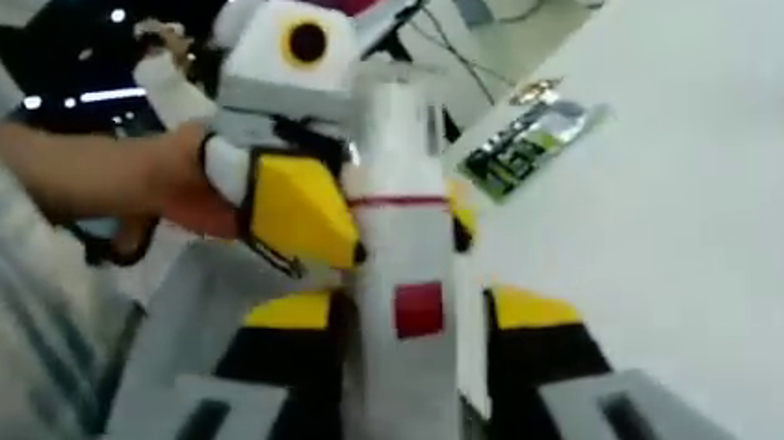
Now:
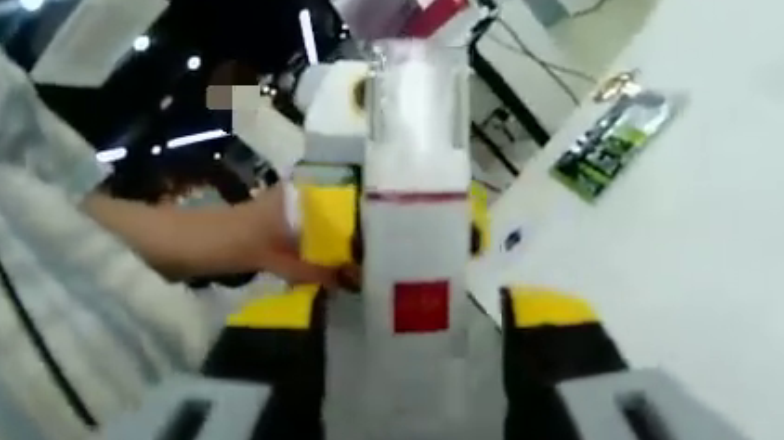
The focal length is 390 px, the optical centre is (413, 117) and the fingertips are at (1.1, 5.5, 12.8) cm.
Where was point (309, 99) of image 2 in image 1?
[232, 39]
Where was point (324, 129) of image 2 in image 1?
[247, 72]
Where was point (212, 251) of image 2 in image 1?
[97, 188]
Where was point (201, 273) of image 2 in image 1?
[85, 212]
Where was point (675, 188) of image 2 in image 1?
[588, 197]
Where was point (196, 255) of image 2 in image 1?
[80, 191]
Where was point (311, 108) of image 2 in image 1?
[234, 49]
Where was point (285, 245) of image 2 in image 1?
[187, 194]
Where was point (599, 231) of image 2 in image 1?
[508, 229]
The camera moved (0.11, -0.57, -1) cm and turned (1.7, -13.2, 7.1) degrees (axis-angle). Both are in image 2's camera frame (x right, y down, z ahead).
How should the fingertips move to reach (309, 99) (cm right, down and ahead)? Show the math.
Same point in image 1: (232, 39)
Lens distortion: too large to triangulate
Estimated depth ≈ 24.0 cm
Right of the camera ≈ -6.6 cm
Down from the camera ≈ -1.2 cm
Offset = (right, down, depth) - fingertips = (-6.6, -1.2, 24.0) - (1.1, 5.5, 12.8) = (-7.7, -6.7, 11.2) cm
Between the fingers? no
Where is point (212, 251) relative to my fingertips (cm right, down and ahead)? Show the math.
Same point in image 1: (97, 188)
Lens distortion: too large to triangulate
Estimated depth ≈ 26.0 cm
Right of the camera ≈ -15.6 cm
Down from the camera ≈ 10.4 cm
Offset = (right, down, depth) - fingertips = (-15.6, 10.4, 26.0) - (1.1, 5.5, 12.8) = (-16.7, 4.9, 13.2) cm
Between the fingers? no
